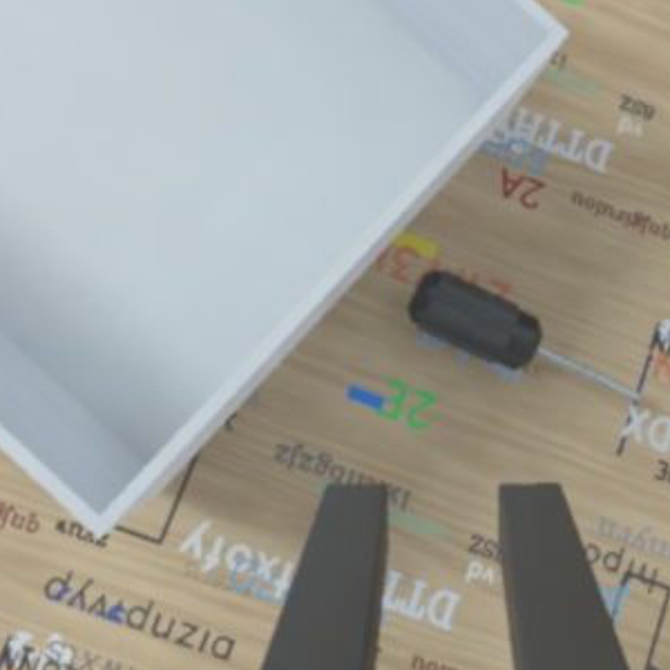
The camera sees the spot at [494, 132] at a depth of 28.5 centimetres.
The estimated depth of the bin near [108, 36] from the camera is 28.1 centimetres.
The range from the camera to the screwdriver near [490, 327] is 26.3 centimetres.
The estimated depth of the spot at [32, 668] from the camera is 27.7 centimetres.
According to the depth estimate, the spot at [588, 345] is 28.3 centimetres from the camera.
